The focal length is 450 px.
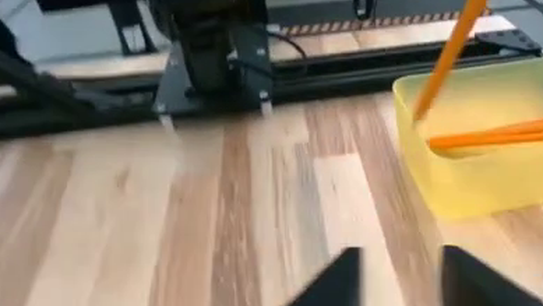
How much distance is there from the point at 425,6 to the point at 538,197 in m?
2.844

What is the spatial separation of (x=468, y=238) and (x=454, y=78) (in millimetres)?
149

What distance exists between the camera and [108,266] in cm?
36.1

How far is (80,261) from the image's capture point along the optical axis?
14.57 inches

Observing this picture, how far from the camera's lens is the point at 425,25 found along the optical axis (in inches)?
24.74

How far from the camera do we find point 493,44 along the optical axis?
0.520m

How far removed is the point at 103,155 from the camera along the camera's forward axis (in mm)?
486

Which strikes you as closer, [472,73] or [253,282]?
[253,282]

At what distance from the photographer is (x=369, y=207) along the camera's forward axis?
36.5 cm

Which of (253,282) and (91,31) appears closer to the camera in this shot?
(253,282)

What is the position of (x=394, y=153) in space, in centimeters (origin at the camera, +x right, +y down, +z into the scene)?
(11.7, 0.0, 41.9)

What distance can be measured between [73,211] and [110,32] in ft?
9.298

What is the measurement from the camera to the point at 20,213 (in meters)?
0.431

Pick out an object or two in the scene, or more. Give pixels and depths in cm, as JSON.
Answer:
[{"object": "translucent yellow bin", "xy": [522, 161], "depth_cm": 30.2}]

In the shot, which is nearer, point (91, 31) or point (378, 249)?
point (378, 249)

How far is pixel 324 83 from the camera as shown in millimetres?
506

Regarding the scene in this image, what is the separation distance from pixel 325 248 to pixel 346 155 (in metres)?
0.116

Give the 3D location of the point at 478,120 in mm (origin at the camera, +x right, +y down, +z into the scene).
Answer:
(198, -32, 412)
